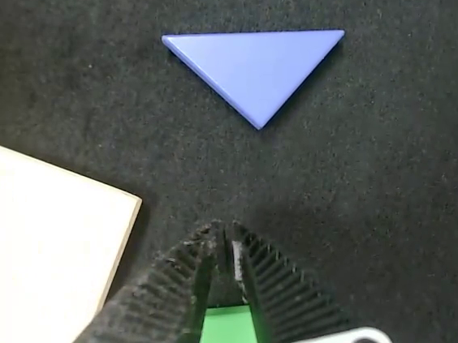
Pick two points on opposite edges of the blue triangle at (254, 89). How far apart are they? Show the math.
Real span: about 3.4 cm
Edges: (253, 33), (256, 128)
Span in the image = sqrt((256 - 253)^2 + (128 - 33)^2) = 95 px
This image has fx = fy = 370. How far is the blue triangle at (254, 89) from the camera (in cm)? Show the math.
Distance from the camera = focal length * real span / span in the image = 370 * 3.4 / 95 = 13.2 cm
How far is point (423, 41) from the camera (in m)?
0.15
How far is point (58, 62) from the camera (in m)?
0.14
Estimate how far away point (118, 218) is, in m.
0.14
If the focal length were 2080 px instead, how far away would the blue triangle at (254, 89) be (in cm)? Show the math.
Distance from the camera = focal length * real span / span in the image = 2080 * 3.4 / 95 = 74.4 cm
